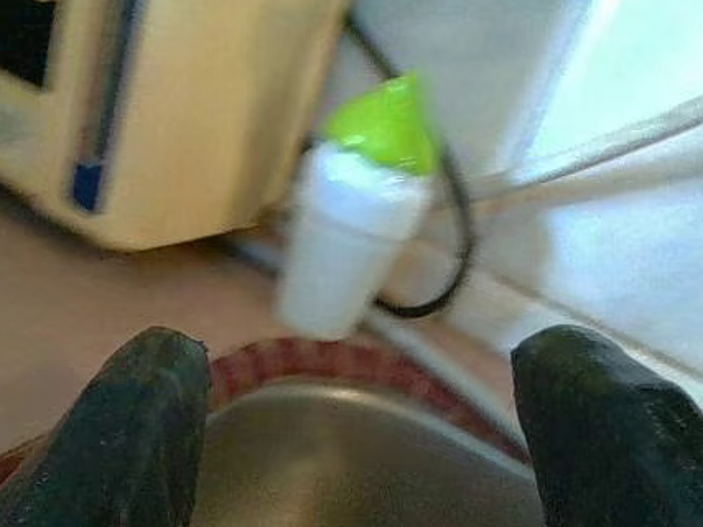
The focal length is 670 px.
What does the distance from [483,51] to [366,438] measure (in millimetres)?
198

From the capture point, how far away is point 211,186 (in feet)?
0.90

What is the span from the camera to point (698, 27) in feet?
1.01

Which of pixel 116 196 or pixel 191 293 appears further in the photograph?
pixel 191 293

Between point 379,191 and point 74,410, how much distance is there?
19.6 cm

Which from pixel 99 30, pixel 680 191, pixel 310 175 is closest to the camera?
pixel 99 30

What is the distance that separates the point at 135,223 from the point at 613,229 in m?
0.22

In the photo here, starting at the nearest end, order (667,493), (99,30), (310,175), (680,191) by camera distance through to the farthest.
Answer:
(667,493) < (99,30) < (310,175) < (680,191)

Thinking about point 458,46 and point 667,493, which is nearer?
point 667,493

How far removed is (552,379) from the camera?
9.2 cm

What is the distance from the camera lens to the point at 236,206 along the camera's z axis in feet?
1.00

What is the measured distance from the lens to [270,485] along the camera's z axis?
262 mm

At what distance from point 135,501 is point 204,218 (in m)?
0.23

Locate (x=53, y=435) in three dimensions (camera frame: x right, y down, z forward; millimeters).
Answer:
(-32, 18, 67)

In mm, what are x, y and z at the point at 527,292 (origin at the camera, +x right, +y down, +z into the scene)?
(89, 15, 343)

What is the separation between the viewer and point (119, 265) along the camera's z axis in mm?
275

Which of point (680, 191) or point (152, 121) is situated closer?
point (152, 121)

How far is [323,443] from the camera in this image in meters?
0.27

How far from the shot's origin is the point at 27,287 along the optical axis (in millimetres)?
235

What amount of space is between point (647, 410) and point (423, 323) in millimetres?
267

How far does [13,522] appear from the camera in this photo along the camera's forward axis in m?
0.06

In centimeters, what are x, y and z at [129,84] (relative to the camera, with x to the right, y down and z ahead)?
(-7.7, -6.1, 22.9)

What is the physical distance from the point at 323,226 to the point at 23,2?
135mm
